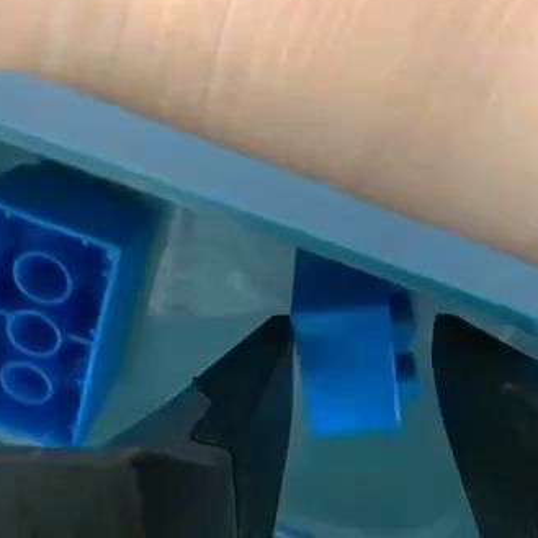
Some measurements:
lateral offset of the longer blue block seen at (33, 318) from the gripper fingers? Give it in inches. Answer in JSON. Use signs: + is right. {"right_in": -2.8}
How far ahead of the fingertips is the longer blue block seen at (33, 318), measured along the gripper's pointing direction? Give it in inches. Answer in JSON. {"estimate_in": 0.4}
How far away from the viewer does the small blue block seen at (342, 350) sit? Give it in inches. Answer in JSON. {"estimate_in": 3.9}
